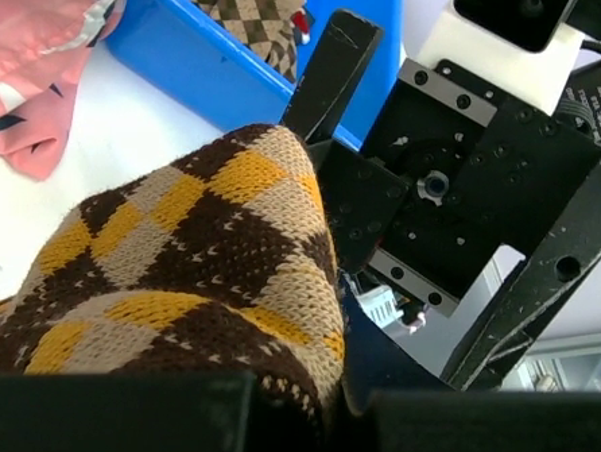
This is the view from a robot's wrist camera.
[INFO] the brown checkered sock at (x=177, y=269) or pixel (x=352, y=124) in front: the brown checkered sock at (x=177, y=269)
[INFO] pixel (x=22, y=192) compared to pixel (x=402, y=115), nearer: pixel (x=402, y=115)
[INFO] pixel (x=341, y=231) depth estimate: 22.7 centimetres
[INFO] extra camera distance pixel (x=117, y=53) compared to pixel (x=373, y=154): 23.9 centimetres
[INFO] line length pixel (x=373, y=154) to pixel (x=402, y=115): 2.1 centimetres
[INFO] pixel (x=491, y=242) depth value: 21.3 centimetres
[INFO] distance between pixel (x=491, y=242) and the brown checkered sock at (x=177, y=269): 15.7 centimetres
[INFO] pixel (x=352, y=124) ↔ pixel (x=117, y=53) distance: 25.4 centimetres
